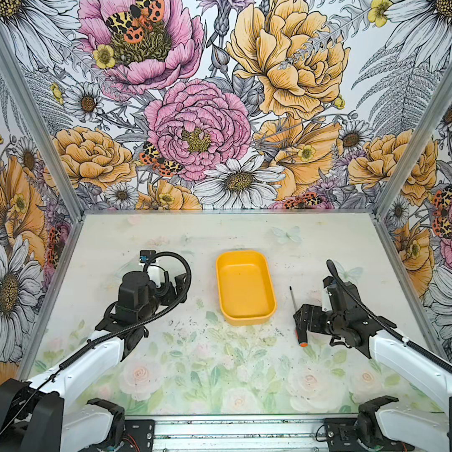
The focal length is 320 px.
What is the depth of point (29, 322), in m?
0.96
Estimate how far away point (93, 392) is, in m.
0.82
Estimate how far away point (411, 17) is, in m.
0.79
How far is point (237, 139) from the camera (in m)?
1.04
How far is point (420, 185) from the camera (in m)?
1.05
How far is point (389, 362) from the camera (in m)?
0.58
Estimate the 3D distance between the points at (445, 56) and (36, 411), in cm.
119.7
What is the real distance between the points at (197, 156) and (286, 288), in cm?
53.4
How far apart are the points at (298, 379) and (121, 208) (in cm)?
88.8
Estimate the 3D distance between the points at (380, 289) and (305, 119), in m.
0.59
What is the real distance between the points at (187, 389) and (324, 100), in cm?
90.7
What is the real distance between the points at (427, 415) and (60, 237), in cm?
116.1
